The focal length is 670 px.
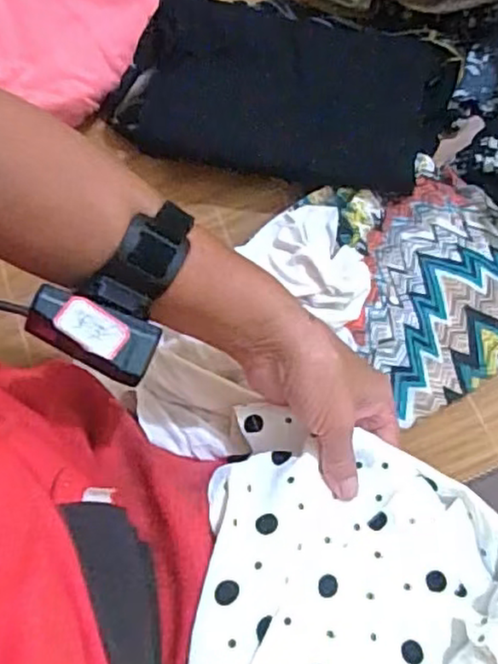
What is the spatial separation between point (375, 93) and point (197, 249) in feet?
0.914

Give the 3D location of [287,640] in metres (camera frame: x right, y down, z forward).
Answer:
(0.024, 0.170, 0.399)

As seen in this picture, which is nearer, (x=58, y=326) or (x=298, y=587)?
(x=58, y=326)

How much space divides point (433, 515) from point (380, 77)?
364 millimetres

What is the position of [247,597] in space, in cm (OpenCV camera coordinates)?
(0.1, 14.5, 39.6)

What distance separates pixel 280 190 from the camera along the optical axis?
1.898 ft

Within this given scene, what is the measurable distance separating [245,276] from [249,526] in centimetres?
14.7

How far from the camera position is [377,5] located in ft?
1.952

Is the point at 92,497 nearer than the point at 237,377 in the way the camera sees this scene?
Yes

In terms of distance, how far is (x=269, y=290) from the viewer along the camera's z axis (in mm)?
402

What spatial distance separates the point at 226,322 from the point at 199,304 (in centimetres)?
2.1

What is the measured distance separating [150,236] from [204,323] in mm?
66

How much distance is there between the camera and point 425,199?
1.757ft

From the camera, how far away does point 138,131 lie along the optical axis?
0.573 meters

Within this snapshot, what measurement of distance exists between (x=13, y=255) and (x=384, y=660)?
0.313 metres

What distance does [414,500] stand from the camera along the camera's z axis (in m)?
0.439

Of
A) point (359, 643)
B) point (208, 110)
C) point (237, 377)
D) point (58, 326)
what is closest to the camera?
point (58, 326)

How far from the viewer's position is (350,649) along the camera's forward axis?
0.407 metres

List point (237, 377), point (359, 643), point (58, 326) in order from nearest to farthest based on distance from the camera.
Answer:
point (58, 326), point (359, 643), point (237, 377)

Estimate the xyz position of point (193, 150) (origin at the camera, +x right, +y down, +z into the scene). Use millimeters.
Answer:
(-48, -161, 575)

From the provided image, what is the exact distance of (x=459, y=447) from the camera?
49.7 centimetres

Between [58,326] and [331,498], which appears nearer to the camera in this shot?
[58,326]

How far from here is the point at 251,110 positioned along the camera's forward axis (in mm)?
577
